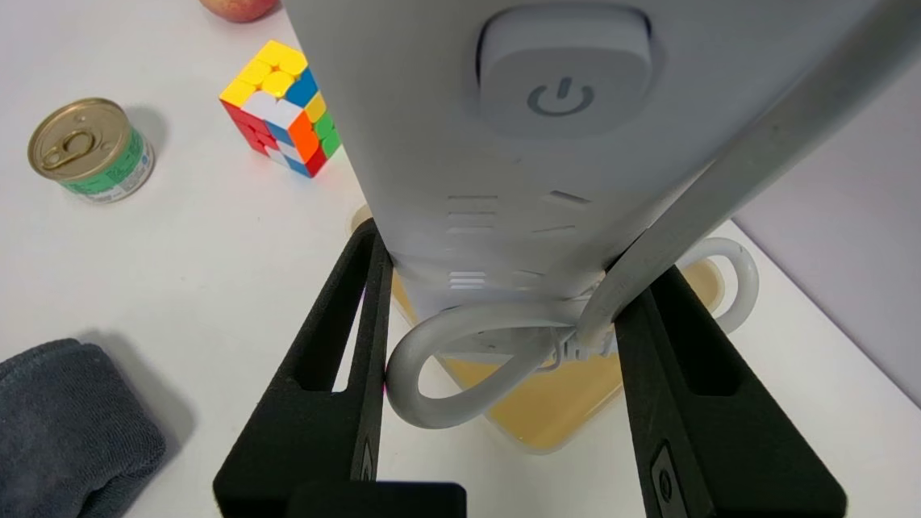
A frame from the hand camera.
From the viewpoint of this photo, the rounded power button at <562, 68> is 5.6 cm away.
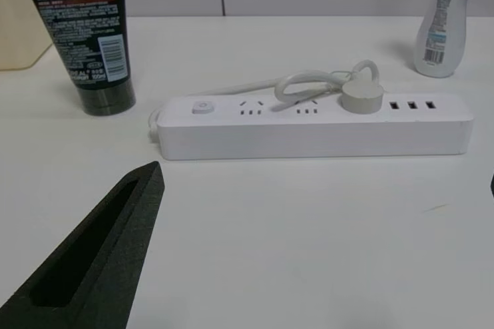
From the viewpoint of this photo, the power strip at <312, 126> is 31.5 cm away.
